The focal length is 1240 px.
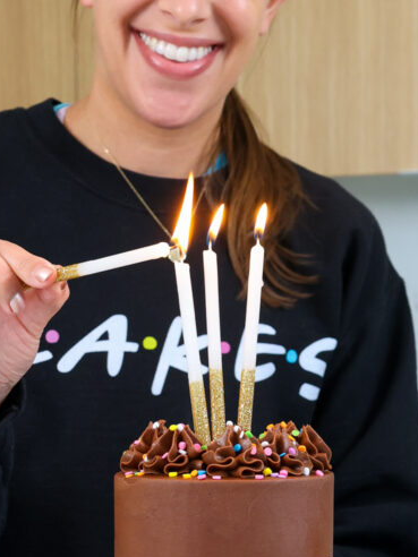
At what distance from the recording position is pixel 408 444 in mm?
1223

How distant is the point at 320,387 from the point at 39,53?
5.45 ft

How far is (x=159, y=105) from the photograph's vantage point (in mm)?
1163

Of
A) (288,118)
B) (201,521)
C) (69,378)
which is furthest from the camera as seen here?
(288,118)

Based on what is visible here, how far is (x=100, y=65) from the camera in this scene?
1.23 m

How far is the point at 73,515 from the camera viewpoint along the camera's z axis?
113cm

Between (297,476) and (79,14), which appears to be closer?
(297,476)

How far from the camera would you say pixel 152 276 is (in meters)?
1.19

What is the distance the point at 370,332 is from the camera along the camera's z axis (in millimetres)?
1247

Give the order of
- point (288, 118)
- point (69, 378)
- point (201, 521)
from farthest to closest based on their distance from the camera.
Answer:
point (288, 118) → point (69, 378) → point (201, 521)

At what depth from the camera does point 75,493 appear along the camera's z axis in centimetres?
113

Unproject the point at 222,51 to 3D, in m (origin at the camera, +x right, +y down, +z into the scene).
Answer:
(0.01, -0.21, 1.17)

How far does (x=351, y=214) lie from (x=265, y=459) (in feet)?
1.96

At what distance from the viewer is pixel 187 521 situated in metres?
0.73

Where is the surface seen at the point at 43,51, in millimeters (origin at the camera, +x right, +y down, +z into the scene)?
(-357, -489, 2694)

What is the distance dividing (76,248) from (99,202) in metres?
0.06

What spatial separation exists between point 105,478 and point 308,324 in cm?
25

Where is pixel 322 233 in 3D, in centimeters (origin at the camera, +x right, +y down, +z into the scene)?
(12, -5, 128)

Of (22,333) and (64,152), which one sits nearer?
(22,333)

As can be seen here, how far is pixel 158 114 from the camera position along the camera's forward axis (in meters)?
1.17

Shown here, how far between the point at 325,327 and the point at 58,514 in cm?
32

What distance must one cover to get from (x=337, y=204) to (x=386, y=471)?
29 centimetres
